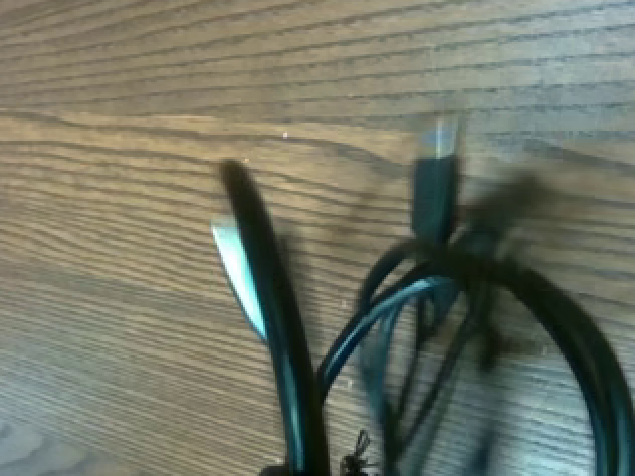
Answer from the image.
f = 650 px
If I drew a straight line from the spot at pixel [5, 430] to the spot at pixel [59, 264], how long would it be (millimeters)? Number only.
110
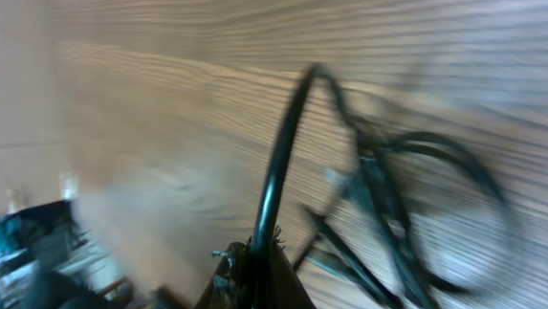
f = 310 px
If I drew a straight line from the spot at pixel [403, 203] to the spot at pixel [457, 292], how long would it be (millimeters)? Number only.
68
